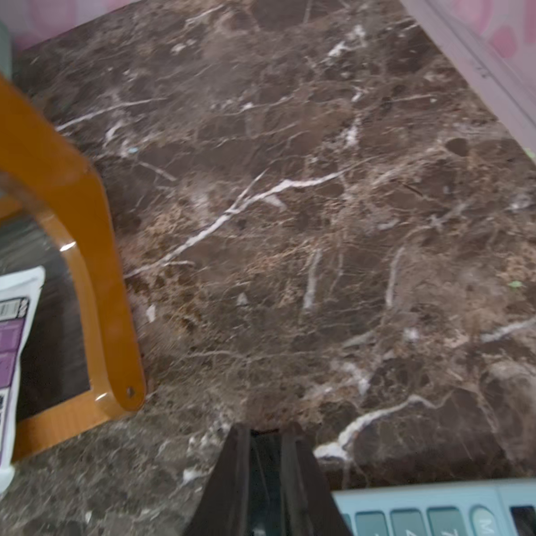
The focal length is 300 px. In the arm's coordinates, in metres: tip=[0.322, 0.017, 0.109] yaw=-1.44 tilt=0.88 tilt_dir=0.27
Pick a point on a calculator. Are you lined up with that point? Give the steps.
Calculator: at (509, 508)
Going straight down, the gripper lands at: (289, 424)
Offset right in the image ≈ 0.101 m
Offset up in the image ≈ -0.030 m
Image right, in the arm's axes = (cos(yaw), sin(yaw)) = (cos(-1.44), sin(-1.44)) = (0.130, -0.991)
Image up, in the arm's axes = (-sin(yaw), cos(yaw)) = (0.991, 0.130)
Move = offset right * image right + offset up * image up = 0.101 * (0.130, -0.991) + (-0.030) * (0.991, 0.130) = (-0.017, -0.104) m
Goal = tip + move = (0.322, 0.017) + (-0.017, -0.104) = (0.305, -0.087) m
Distance to move = sqrt((-0.017)^2 + (-0.104)^2) = 0.105 m
Lined up (within 0.02 m)? 0.105 >= 0.02, so no
